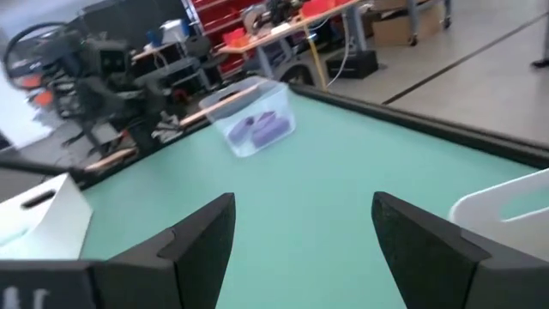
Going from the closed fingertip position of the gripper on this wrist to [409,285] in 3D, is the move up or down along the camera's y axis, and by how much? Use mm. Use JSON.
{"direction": "down", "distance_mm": 20}

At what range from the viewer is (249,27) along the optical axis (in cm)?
252.2

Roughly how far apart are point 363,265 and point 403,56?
3.31m

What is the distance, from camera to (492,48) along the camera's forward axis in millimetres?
2430

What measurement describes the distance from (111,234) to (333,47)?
4.03 metres

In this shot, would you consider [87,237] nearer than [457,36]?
Yes

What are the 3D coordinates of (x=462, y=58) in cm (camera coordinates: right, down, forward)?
(169.2, -87.7, 248.1)

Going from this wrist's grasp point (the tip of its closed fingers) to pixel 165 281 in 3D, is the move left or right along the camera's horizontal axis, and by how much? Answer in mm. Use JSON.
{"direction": "left", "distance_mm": 32}

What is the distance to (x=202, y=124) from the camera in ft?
2.23

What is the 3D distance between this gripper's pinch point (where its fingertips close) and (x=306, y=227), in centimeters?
20.4

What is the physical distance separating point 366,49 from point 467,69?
3.578 feet

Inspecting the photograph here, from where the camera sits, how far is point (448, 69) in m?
2.40

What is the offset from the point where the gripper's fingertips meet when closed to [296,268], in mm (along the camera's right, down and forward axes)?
(9, 88, 154)

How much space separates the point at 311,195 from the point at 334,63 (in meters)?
3.10

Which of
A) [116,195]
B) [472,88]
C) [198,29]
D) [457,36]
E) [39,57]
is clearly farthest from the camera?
[198,29]

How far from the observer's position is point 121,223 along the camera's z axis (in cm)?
44.4

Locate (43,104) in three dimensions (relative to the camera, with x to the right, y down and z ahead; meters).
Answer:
(-1.806, -0.402, 2.136)

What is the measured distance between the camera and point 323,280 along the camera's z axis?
242 mm

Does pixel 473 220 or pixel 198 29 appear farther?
pixel 198 29

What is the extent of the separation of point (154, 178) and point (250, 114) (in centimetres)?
24.1

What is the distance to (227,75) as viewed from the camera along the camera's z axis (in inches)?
148.73

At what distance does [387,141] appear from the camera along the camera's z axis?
0.38 meters

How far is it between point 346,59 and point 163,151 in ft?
9.11

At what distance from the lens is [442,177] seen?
295 millimetres

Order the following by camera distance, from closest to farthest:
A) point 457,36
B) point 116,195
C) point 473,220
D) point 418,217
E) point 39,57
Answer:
1. point 418,217
2. point 473,220
3. point 39,57
4. point 116,195
5. point 457,36

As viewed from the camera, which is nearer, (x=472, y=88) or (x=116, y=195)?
(x=116, y=195)

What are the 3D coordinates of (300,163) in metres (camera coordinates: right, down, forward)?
(0.037, 0.011, 0.413)
